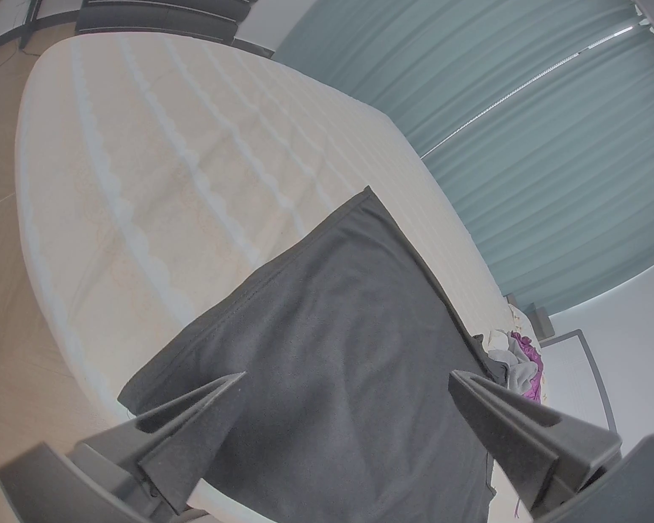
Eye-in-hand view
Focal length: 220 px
### Could you estimate how far point <201, 219> is from the camera?
6.9 in, roughly.

### Please give distance of point <402, 404> from point <478, 408>.
I'd say 7.5 in.

### Tell me how far into the scene point <478, 408> sits, measured from the camera.
Point <478, 408> sits about 2.3 in away.

### what is distance between point <478, 263> and point <339, 77>
Approximately 66.9 in.

### closest to cam between point <209, 360> and point <478, 263>?
That's point <209, 360>.

### Which one is more distant from the lens: point <485, 414> or point <339, 77>?
It would be point <339, 77>.

